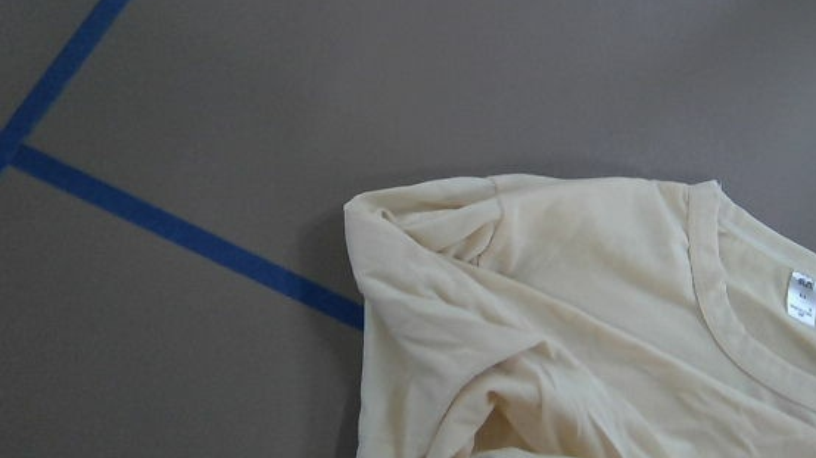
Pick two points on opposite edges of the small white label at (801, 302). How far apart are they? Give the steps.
Real size ≈ 2.5 cm
Edges: (799, 320), (806, 276)
Size in pixels = √((806 − 799)² + (320 − 276)²) = 45 px
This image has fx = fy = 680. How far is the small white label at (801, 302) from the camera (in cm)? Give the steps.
Distance = focal length × real size / size in pixels = 680 × 2.5 / 45 = 37.8 cm
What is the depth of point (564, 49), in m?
0.376
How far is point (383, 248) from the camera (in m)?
0.300
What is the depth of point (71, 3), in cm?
29.9
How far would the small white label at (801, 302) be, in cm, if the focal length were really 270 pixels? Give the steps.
Distance = focal length × real size / size in pixels = 270 × 2.5 / 45 = 15.0 cm
